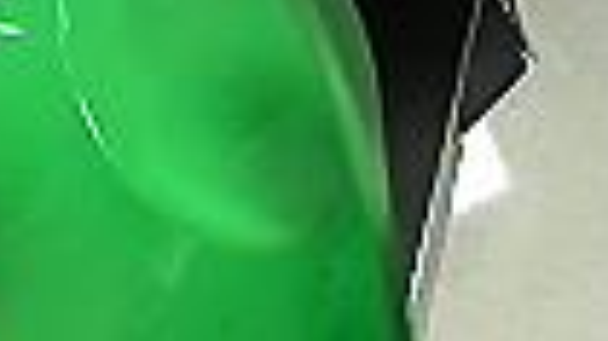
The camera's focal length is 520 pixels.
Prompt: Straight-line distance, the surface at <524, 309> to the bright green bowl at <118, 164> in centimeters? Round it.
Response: 68

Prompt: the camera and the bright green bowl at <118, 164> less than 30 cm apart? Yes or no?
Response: Yes.

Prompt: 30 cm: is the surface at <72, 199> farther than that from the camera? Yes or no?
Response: No.

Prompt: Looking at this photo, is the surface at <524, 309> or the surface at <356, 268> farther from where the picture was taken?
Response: surface at <524, 309>

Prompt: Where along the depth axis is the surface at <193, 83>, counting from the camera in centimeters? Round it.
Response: 18

